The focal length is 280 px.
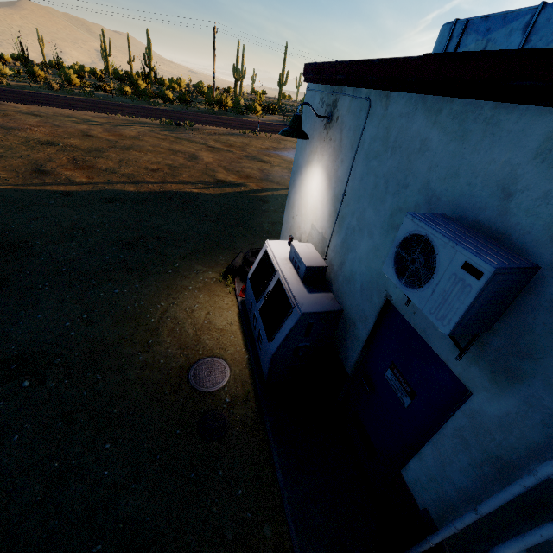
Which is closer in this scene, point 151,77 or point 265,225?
point 265,225

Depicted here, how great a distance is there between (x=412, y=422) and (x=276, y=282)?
2.48 metres

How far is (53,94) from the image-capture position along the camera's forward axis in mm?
27125

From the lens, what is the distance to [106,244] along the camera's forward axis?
24.4 ft

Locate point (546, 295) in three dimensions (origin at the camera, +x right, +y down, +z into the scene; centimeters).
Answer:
(160, 12, 164)

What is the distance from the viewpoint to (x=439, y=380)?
2443 mm

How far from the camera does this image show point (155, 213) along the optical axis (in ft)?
30.9

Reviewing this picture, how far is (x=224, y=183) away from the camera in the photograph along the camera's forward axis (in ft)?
42.5

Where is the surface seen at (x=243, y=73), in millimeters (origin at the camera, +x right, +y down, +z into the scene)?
(-8264, -50550, 68688)

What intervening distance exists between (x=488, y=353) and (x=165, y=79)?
67999 mm

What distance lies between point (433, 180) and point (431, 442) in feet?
7.56

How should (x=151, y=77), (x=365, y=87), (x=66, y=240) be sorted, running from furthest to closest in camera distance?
(x=151, y=77)
(x=66, y=240)
(x=365, y=87)

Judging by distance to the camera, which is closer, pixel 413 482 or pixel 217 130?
pixel 413 482

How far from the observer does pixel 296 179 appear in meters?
5.35

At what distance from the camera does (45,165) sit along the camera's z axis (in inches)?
464

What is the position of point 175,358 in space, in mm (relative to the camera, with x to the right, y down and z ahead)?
(-1715, 1391, 4711)

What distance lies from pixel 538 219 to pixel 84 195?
474 inches

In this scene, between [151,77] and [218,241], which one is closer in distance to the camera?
[218,241]

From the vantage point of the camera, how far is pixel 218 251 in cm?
784

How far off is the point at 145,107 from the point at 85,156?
19830 mm

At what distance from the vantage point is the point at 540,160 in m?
1.65

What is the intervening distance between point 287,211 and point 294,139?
22.5m

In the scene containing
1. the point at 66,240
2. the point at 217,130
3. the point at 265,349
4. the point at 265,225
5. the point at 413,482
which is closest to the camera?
the point at 413,482
